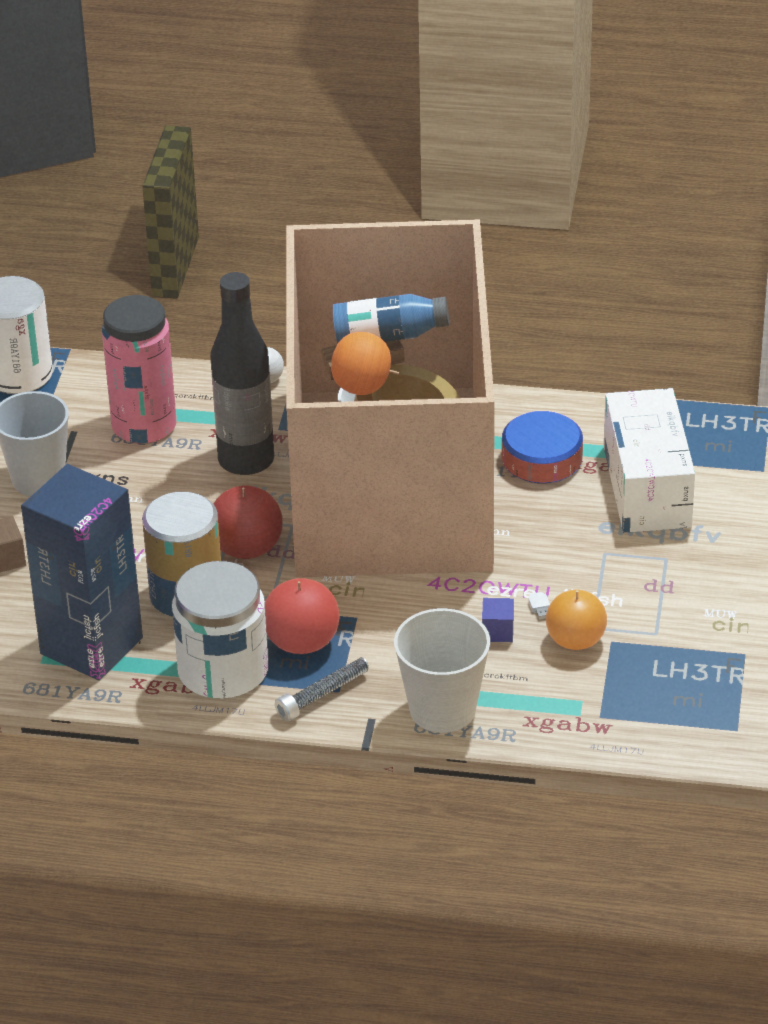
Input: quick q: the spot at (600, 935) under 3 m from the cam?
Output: No.
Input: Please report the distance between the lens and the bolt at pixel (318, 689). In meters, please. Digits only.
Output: 2.95
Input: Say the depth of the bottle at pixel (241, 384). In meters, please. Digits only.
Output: 3.14
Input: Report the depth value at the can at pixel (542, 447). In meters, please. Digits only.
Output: 3.19
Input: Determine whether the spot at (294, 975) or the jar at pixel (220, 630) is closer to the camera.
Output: jar at pixel (220, 630)
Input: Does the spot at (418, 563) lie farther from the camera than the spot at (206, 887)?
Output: No.
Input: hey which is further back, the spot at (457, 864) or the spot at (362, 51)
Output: spot at (362, 51)
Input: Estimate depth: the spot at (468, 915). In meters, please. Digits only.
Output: 3.70
